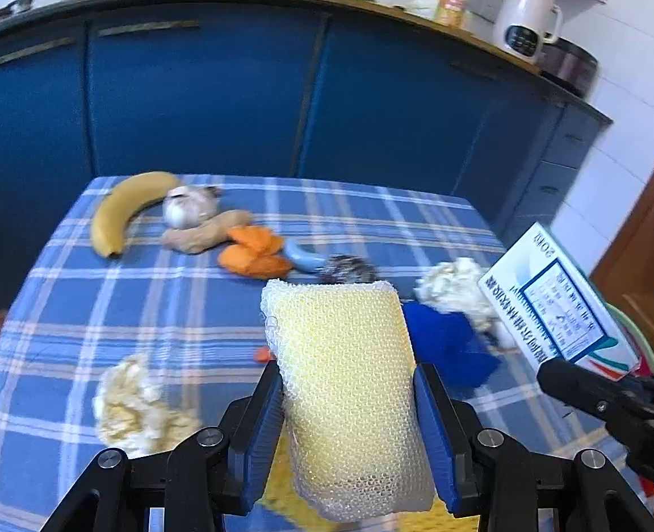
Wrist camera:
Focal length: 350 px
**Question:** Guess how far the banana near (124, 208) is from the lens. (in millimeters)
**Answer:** Approx. 314 millimeters.

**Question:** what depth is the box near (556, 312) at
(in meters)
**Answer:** Approx. 0.141 meters.

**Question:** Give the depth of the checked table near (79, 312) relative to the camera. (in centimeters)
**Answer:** Approx. 23.7 centimeters.

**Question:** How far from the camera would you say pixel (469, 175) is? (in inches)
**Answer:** Approx. 35.2 inches.

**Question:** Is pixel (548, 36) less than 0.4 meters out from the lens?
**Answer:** No.

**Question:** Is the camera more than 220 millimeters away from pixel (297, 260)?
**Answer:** Yes.

